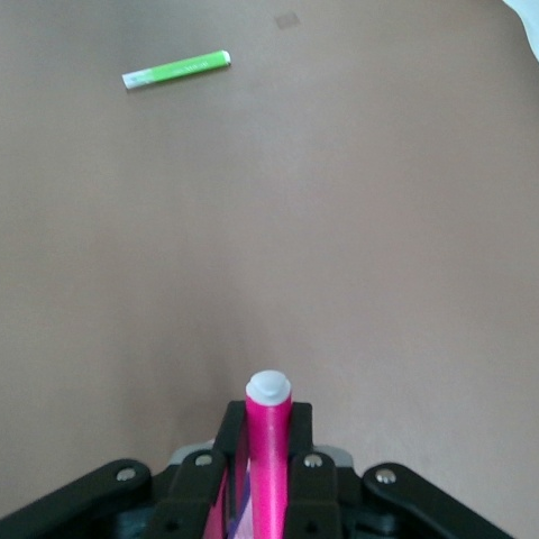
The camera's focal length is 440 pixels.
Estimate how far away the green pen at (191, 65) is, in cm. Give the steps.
Actual size ≈ 13.5 cm
Edge pixels: (123, 82), (229, 57)
Apparent size = √((229 − 123)² + (82 − 57)²) = 109 px
Depth = focal length × actual size ÷ apparent size = 440 × 13.5 ÷ 109 = 54.5 cm
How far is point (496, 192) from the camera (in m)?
0.48
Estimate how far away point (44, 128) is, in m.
0.51
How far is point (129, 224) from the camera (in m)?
0.47
